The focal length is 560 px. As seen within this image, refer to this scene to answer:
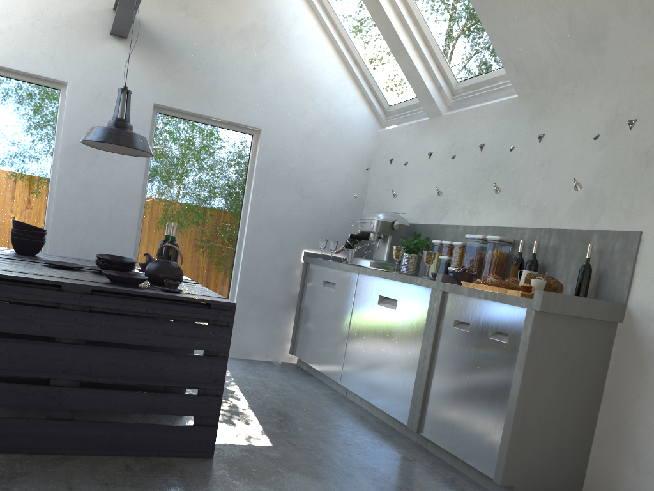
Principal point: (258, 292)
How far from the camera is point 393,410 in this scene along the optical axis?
3756 millimetres

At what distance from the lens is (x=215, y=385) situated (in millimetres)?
2763

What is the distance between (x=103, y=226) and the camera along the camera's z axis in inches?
186

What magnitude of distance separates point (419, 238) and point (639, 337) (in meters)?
1.85

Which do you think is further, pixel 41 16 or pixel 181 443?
pixel 41 16

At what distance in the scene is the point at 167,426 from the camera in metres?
2.71

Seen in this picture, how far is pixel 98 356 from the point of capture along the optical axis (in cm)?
256

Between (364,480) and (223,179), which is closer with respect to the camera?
(364,480)

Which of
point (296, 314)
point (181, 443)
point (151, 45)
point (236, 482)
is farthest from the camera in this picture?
point (296, 314)

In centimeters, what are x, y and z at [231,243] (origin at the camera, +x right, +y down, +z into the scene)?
(-24, -46, 519)

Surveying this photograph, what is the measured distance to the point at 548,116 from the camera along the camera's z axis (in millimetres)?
3499

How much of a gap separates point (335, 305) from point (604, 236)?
2.10 metres

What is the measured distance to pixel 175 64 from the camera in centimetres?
474

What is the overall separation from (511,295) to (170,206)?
9.98 ft

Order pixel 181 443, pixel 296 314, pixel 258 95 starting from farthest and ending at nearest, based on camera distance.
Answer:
1. pixel 296 314
2. pixel 258 95
3. pixel 181 443

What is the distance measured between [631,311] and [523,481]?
3.39 feet

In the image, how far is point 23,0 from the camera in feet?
14.1

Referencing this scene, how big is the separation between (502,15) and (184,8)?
8.40ft

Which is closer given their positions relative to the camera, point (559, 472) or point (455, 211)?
point (559, 472)

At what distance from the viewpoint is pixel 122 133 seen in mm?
3181

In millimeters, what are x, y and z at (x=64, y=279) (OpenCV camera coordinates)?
(-900, -66, 2596)

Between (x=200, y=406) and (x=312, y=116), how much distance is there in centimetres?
340

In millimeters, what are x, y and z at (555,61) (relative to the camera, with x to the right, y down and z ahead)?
(1803, -1391, 3360)
